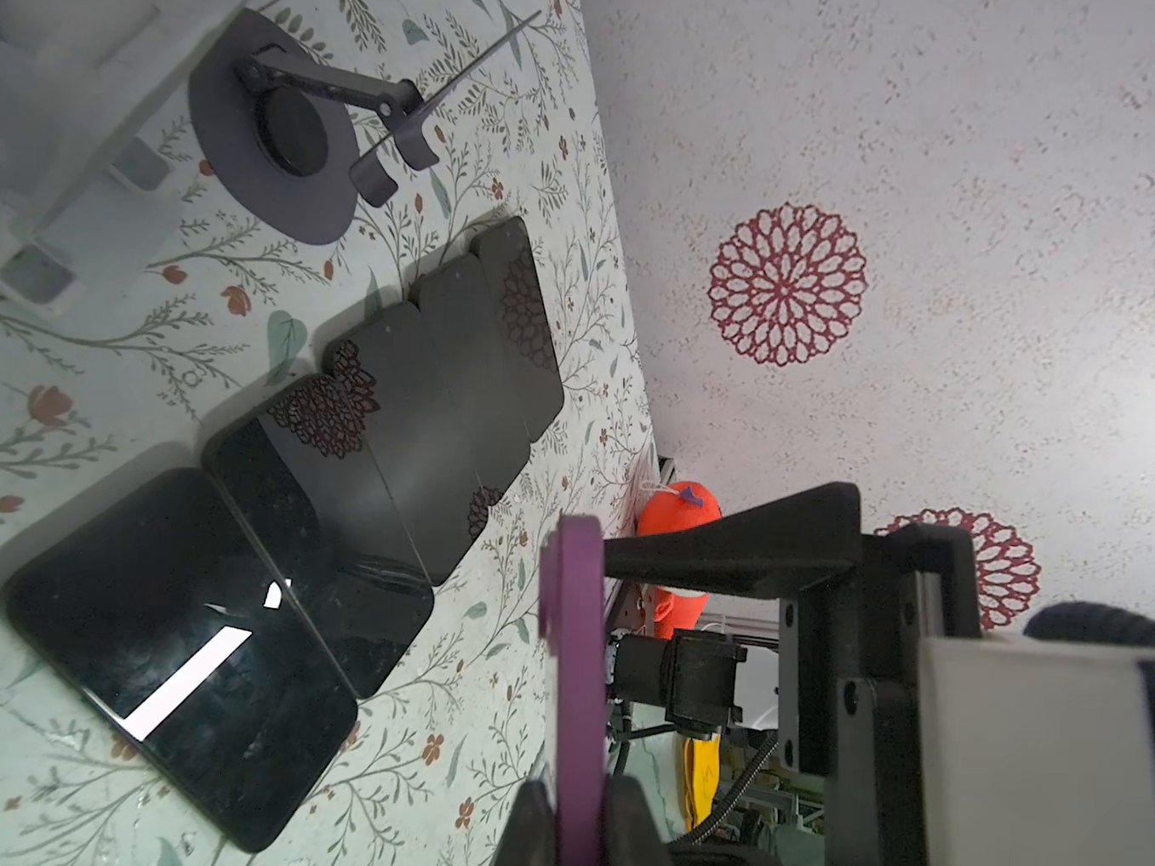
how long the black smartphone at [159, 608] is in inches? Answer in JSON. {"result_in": 5.7}
